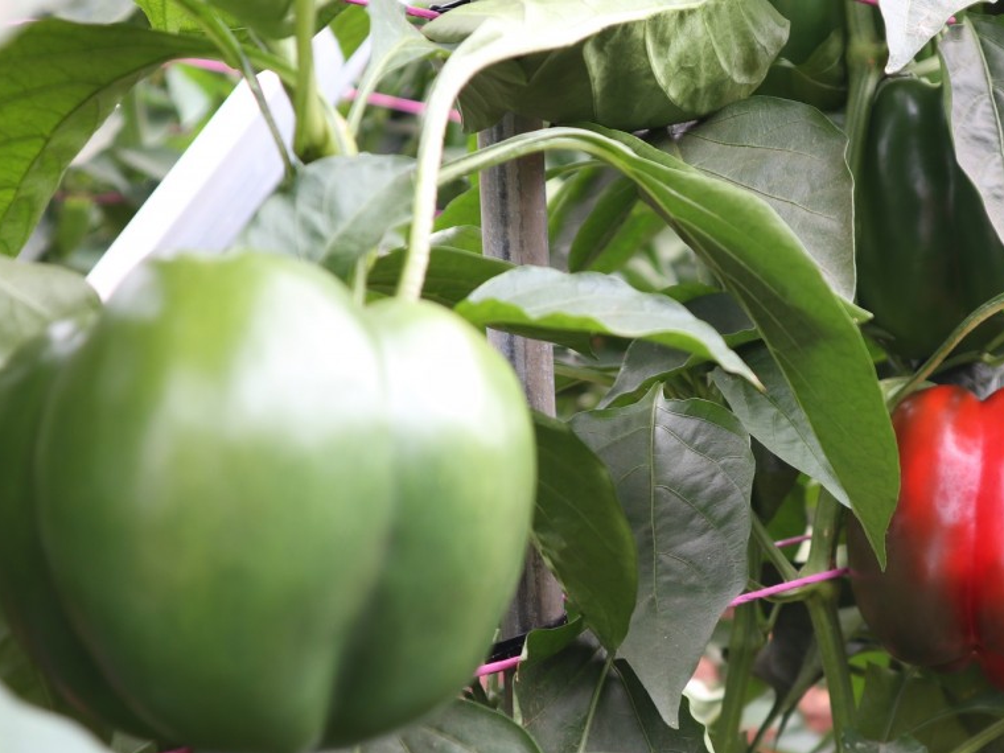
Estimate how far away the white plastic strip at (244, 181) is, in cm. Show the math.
Edges: (317, 33), (110, 296)
True span ≈ 16.8 cm
Apparent span = √((317 − 110)² + (296 − 33)²) = 335 px
Focal length ≈ 1360 px
Distance = focal length × true span / apparent span = 1360 × 16.8 / 335 = 68.2 cm
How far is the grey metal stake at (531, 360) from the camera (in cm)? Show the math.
Edges: (511, 116), (531, 630)
True span ≈ 22.6 cm
Apparent span = √((531 − 511)² + (630 − 116)²) = 514 px
Distance = focal length × true span / apparent span = 1360 × 22.6 / 514 = 59.8 cm
